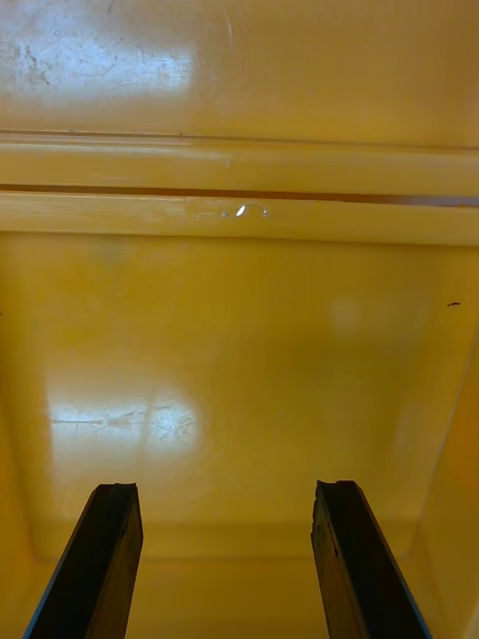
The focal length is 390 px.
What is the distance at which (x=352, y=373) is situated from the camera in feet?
0.82

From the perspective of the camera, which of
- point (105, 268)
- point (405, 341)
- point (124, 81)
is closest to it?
point (124, 81)

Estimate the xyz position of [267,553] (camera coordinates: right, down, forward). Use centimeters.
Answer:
(3.0, 19.5, 31.0)

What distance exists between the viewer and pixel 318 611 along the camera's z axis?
0.955 feet

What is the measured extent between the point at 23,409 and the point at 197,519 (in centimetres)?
14.9

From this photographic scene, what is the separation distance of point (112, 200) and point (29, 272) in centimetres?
10.3

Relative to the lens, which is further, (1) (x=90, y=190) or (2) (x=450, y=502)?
(2) (x=450, y=502)

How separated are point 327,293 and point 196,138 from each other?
0.366ft

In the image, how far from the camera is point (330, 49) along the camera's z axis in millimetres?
185

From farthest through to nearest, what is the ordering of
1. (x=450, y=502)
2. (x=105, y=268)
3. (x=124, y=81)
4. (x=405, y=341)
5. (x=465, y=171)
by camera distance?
(x=450, y=502)
(x=405, y=341)
(x=105, y=268)
(x=124, y=81)
(x=465, y=171)

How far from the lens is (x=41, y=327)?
233mm

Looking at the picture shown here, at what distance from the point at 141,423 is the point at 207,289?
0.343ft

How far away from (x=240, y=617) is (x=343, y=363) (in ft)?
0.68

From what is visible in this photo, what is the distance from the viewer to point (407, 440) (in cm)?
27.3

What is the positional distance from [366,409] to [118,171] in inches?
8.39

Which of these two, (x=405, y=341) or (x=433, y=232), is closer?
(x=433, y=232)

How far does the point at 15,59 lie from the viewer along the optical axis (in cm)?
18.3

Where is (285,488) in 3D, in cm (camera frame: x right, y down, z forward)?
(4.1, 13.1, 28.5)

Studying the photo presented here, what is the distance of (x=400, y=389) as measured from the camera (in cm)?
25.6

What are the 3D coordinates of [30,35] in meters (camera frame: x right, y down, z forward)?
(-0.092, -0.127, 0.179)

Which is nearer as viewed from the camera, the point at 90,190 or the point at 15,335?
the point at 90,190

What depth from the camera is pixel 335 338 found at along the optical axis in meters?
0.24

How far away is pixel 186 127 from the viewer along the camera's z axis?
19.6 centimetres
